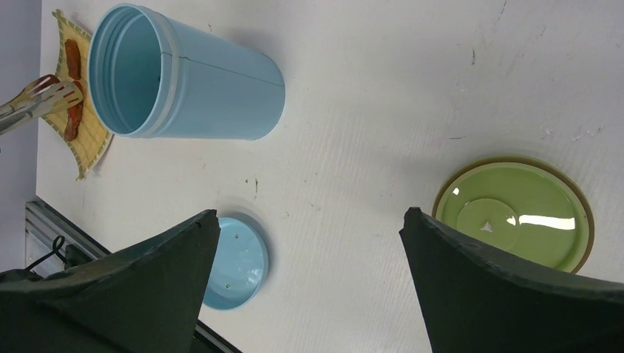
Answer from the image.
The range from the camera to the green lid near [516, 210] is 0.250 meters.
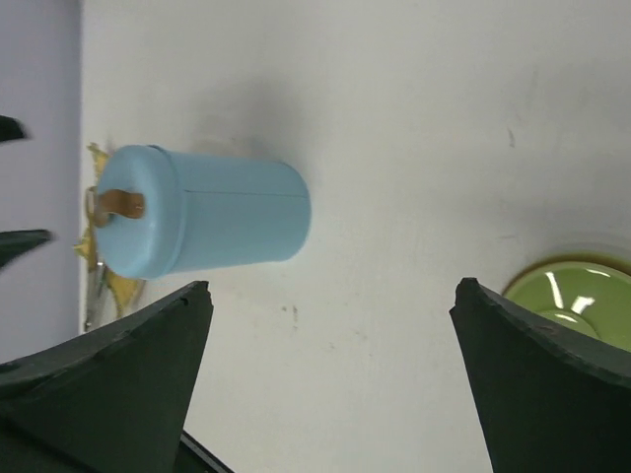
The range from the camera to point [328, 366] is 0.415 meters.
